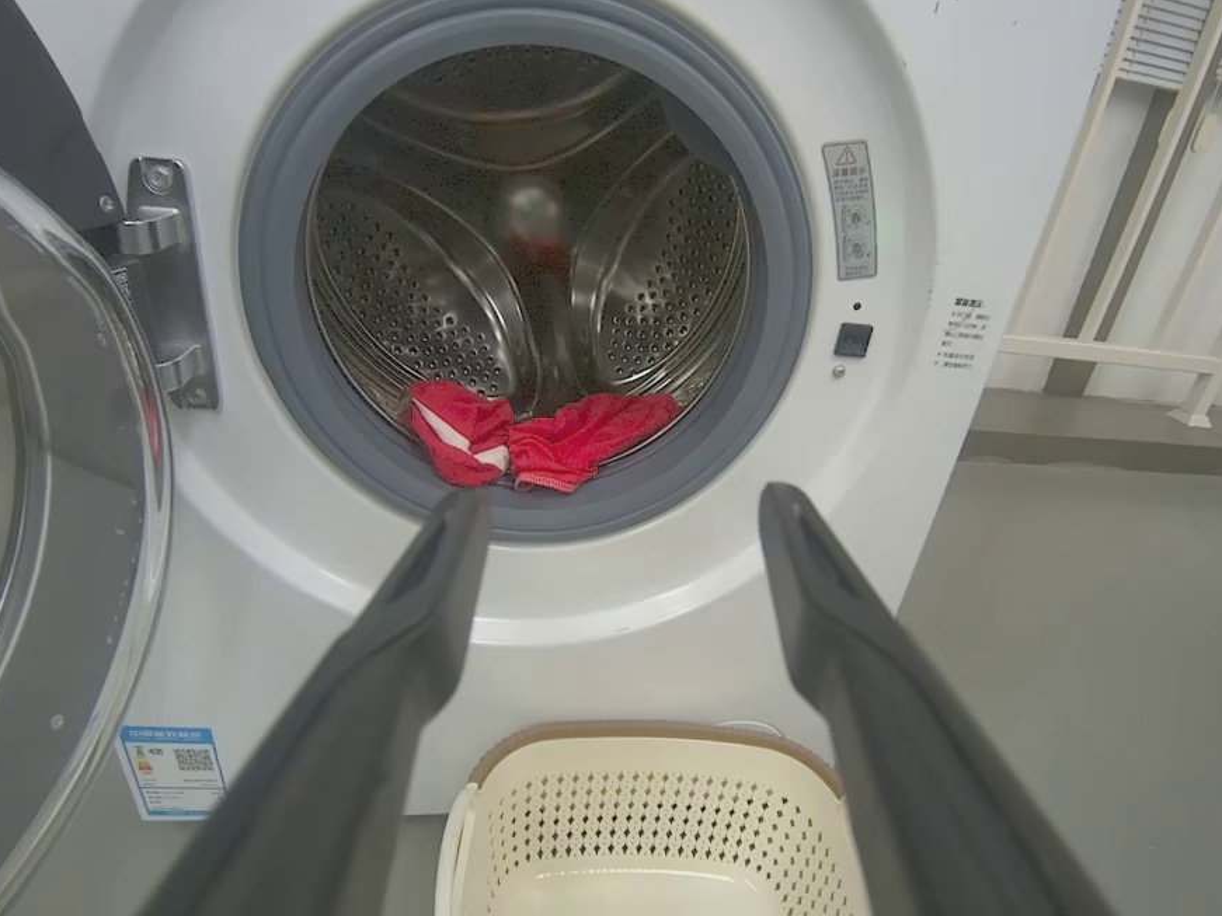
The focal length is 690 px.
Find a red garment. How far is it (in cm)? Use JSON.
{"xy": [605, 422], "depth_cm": 53.7}
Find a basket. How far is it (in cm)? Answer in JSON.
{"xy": [668, 819], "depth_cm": 56.7}
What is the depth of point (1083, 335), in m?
1.326
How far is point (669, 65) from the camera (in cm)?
34.4
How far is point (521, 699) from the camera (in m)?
0.520
